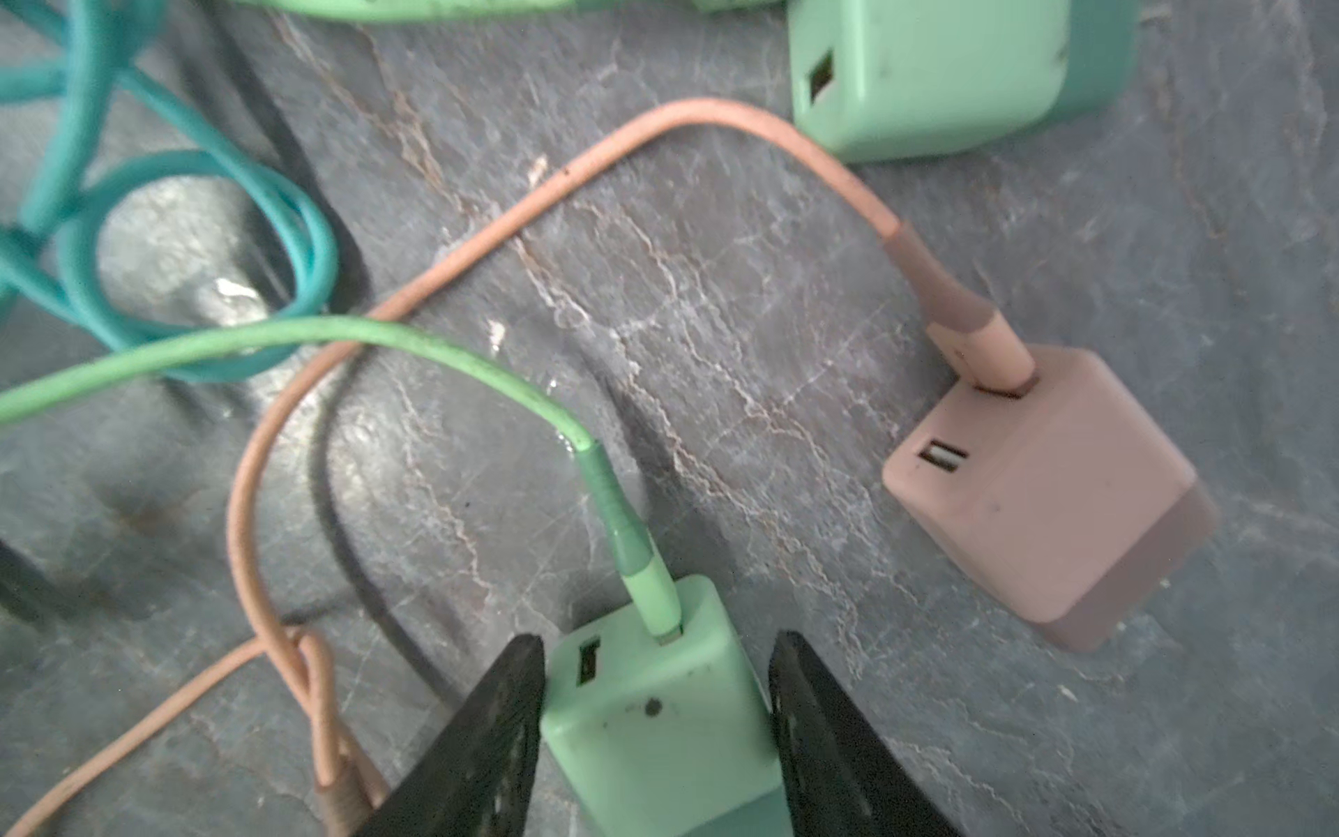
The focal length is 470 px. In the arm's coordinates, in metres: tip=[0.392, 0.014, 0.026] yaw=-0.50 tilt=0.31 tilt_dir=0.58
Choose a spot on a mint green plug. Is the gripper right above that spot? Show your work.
Mint green plug: pixel (653, 723)
Where the gripper would land: (661, 672)
Offset right in the image ≈ -0.004 m
Offset up in the image ≈ 0.003 m
Image right, in the arm's axes = (cos(yaw), sin(yaw)) = (cos(-0.50), sin(-0.50)) = (0.878, -0.479)
Image up, in the arm's axes = (-sin(yaw), cos(yaw)) = (0.479, 0.878)
Move = offset right × image right + offset up × image up = -0.004 × (0.878, -0.479) + 0.003 × (0.479, 0.878) = (-0.002, 0.005) m
Target = tip + move = (0.392, 0.014) + (-0.002, 0.005) = (0.390, 0.019) m
Length of the move = √((-0.002)² + 0.005²) = 0.005 m
Lined up (within 0.02 m)? 0.005 < 0.02, so yes
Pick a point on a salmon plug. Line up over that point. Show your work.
Salmon plug: pixel (1044, 500)
Where the gripper would land: (661, 672)
Offset right in the image ≈ 0.071 m
Offset up in the image ≈ 0.035 m
Image right, in the arm's axes = (cos(yaw), sin(yaw)) = (cos(-0.50), sin(-0.50)) = (0.878, -0.479)
Image up, in the arm's axes = (-sin(yaw), cos(yaw)) = (0.479, 0.878)
Move = offset right × image right + offset up × image up = 0.071 × (0.878, -0.479) + 0.035 × (0.479, 0.878) = (0.079, -0.003) m
Target = tip + move = (0.392, 0.014) + (0.079, -0.003) = (0.471, 0.011) m
Length of the move = √(0.079² + (-0.003)²) = 0.079 m
Lined up to begin with (within 0.02 m)? 0.079 ≥ 0.02, so no
